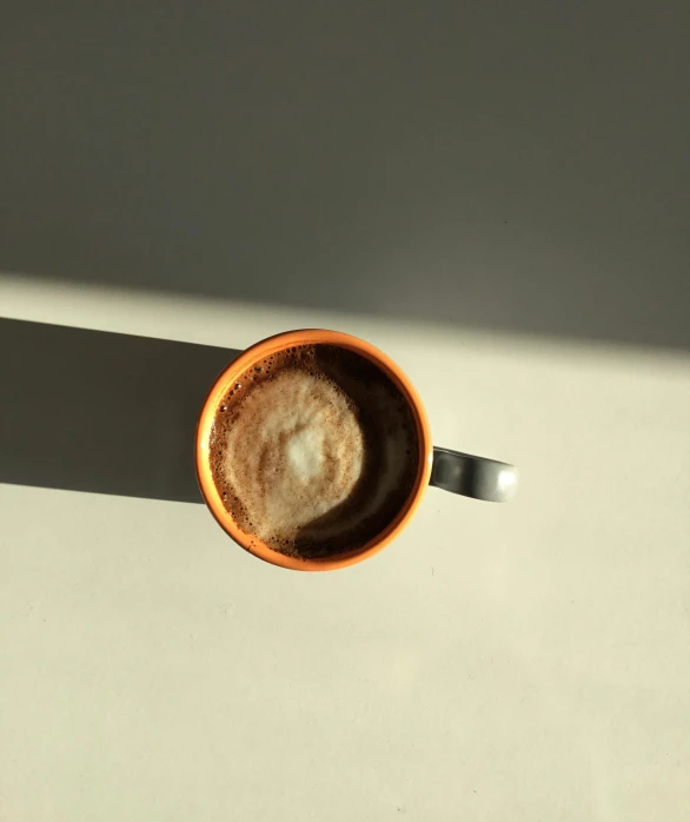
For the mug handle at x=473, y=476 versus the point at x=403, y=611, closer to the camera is the mug handle at x=473, y=476.
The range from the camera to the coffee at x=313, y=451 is 15.2 inches.
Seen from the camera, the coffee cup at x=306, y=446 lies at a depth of 15.2 inches.
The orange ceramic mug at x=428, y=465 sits 14.4 inches from the camera.
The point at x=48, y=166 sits 16.1 inches from the camera.
